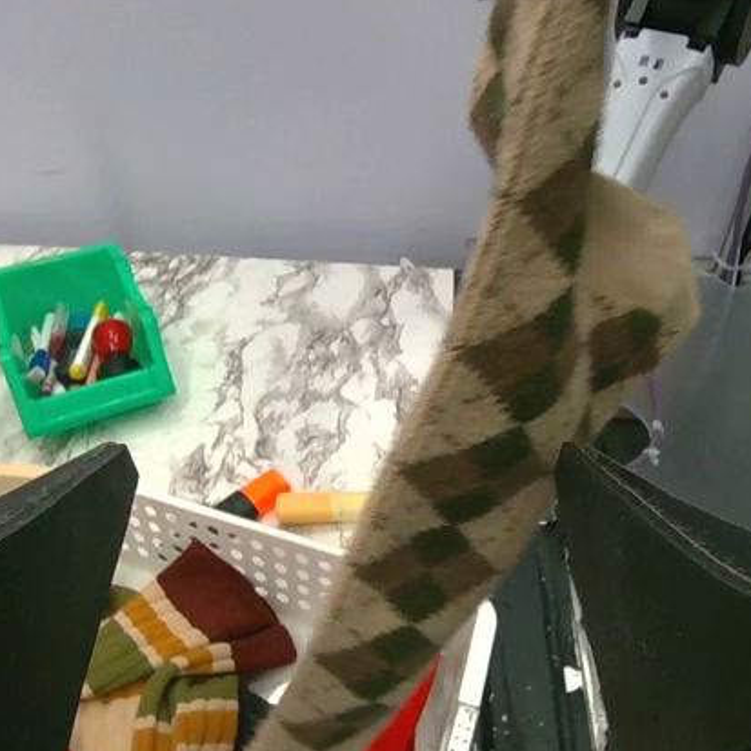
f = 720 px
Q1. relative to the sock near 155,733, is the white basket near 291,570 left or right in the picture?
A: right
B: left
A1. A

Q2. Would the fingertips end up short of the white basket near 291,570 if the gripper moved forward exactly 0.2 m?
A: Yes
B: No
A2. B

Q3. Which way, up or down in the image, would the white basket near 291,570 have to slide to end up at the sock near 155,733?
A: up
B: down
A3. B

